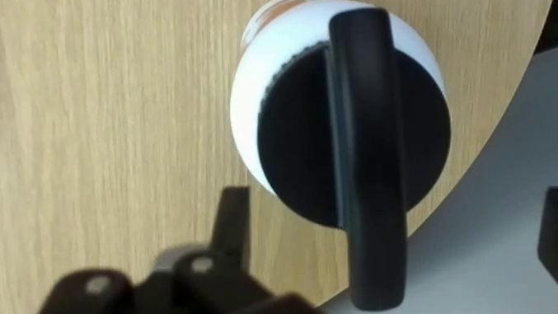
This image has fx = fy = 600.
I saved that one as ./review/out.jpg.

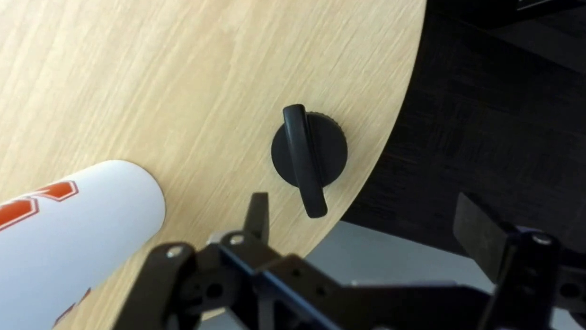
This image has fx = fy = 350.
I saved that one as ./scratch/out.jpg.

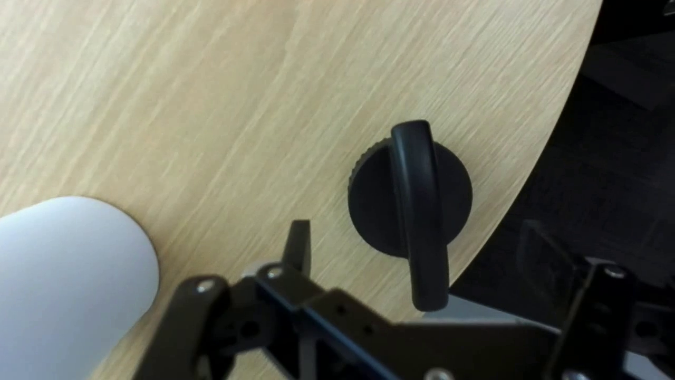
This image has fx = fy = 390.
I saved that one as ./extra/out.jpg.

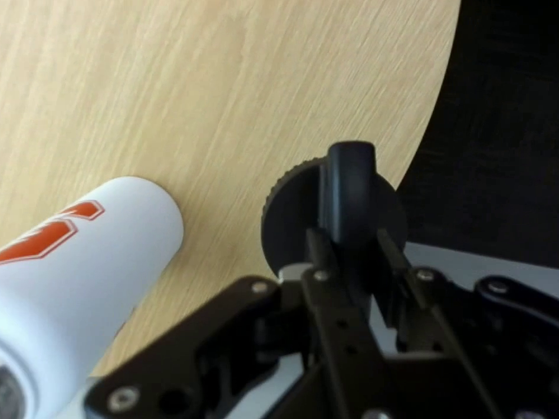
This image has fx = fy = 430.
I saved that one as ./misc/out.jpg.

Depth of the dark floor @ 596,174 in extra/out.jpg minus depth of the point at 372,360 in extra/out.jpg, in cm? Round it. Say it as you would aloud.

Ninety-three centimetres

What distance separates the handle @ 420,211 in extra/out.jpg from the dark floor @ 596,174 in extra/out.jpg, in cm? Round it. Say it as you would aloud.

One hundred five centimetres

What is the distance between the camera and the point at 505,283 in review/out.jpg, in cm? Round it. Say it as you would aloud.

Fifty centimetres

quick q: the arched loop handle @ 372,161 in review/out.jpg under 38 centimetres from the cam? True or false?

True

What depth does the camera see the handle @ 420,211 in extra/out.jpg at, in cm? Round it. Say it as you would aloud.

Seventeen centimetres

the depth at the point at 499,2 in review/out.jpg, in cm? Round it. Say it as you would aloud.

Forty-three centimetres

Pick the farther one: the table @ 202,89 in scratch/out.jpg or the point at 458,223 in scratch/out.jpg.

The table @ 202,89 in scratch/out.jpg

